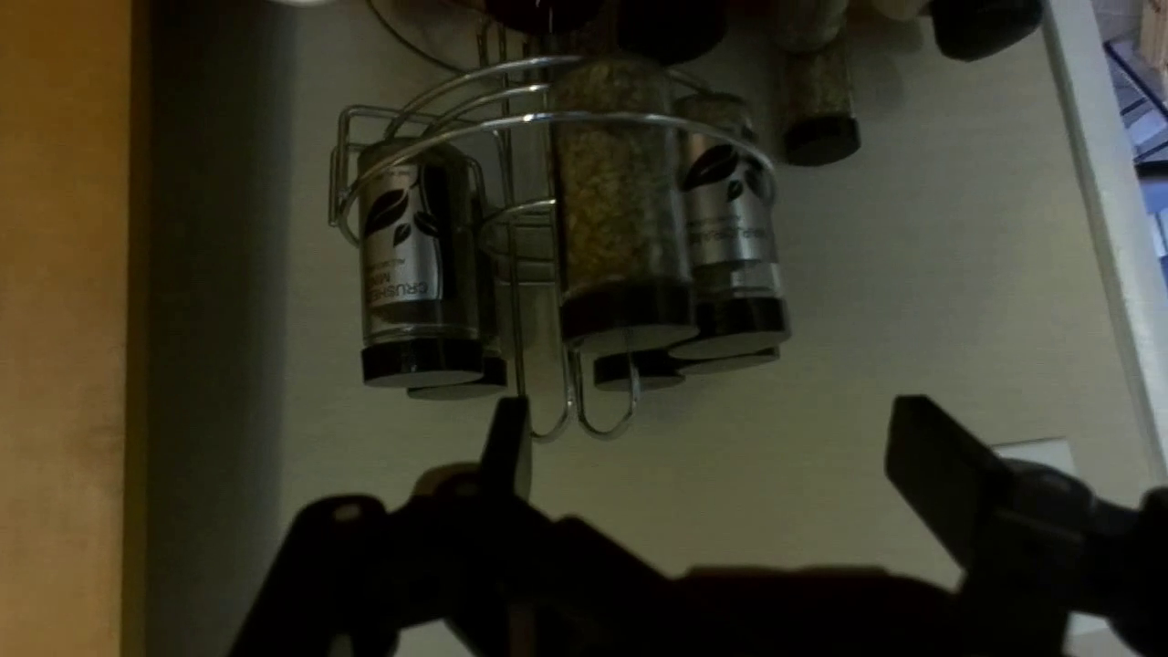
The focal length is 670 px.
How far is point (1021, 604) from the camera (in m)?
0.080
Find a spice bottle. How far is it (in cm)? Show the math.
Position in the image: (420, 297)
Endpoints: (360, 272), (473, 263)
Span in pixels = sqrt((473 - 360)^2 + (272 - 263)^2) = 113 px
True span: about 4.2 cm
Depth = focal length * true span / span in pixels = 670 * 4.2 / 113 = 24.9 cm
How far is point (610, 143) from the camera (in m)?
0.209
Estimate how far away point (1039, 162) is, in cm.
46.7
